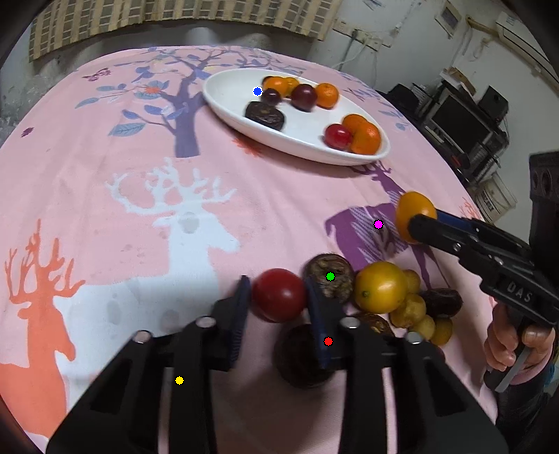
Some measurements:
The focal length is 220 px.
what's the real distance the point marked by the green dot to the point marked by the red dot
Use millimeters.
60
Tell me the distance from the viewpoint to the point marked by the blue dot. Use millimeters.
275
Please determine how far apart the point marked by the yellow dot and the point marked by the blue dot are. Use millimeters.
340
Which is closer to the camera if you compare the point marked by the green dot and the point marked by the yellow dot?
point marked by the yellow dot
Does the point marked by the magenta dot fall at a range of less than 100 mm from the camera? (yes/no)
No.
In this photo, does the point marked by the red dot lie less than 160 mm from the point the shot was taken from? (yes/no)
Yes.
